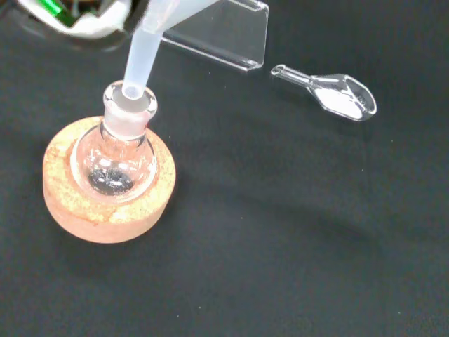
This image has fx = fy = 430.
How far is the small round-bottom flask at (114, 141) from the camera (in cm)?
24.7
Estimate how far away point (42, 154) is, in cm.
28.4
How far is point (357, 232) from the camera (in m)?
0.343
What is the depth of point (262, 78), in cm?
39.9
